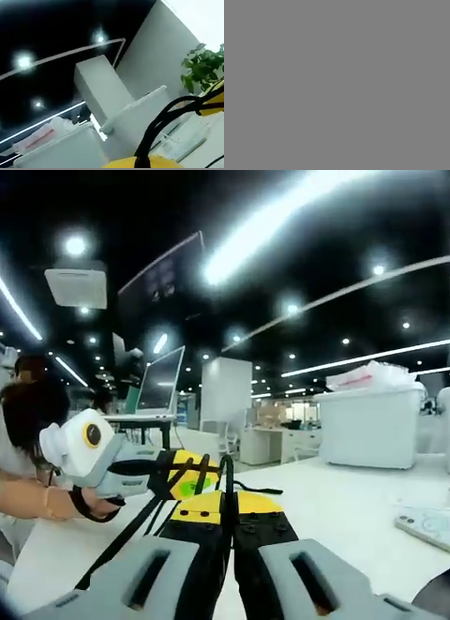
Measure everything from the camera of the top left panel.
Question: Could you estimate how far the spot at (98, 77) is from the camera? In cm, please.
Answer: 323.7 centimetres.

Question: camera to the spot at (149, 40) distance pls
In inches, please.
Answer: 128.5 inches.

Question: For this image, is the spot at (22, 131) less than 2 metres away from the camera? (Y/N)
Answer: N.

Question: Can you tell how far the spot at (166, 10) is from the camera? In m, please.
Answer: 2.618 metres.

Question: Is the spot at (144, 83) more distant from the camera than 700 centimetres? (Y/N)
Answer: N.

